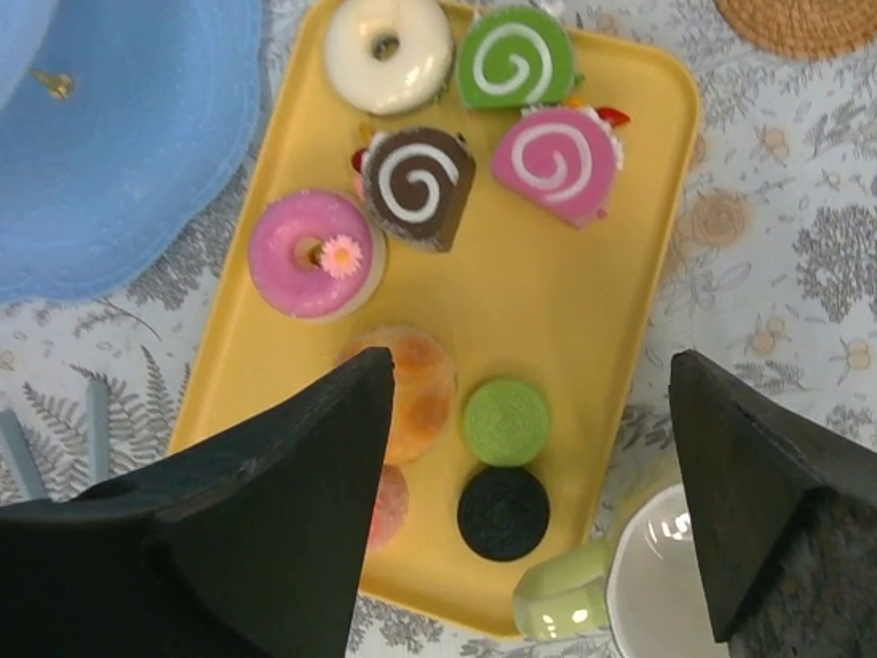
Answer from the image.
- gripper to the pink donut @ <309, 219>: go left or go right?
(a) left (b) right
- a
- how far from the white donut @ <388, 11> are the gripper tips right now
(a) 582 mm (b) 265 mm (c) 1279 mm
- b
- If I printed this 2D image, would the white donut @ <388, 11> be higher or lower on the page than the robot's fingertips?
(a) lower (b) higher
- b
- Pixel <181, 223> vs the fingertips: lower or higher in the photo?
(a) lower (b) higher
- b
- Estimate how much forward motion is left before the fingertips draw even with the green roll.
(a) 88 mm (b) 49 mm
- a
